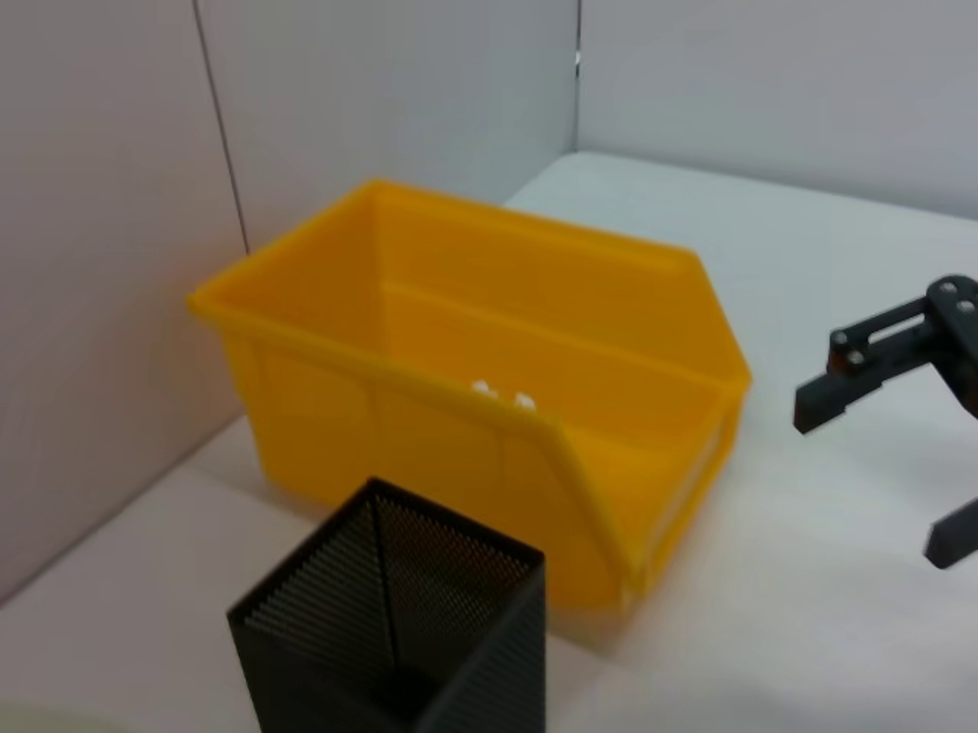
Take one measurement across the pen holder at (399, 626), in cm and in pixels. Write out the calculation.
Actual size ≈ 9.6 cm
Opposite edges: (236, 606), (544, 606)
Size in the image = 544 − 236 = 308 px
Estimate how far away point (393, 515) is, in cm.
32.8
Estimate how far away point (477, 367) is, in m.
0.514
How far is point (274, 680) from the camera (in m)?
0.282
